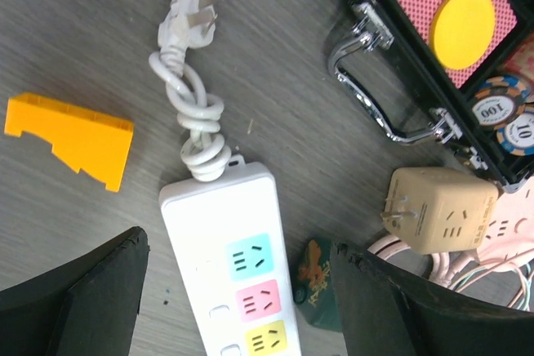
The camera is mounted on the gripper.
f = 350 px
The white power strip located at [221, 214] is positioned to the gripper's left.
The fingertips would draw even with the white power strip after a forward move of 6.2 centimetres.
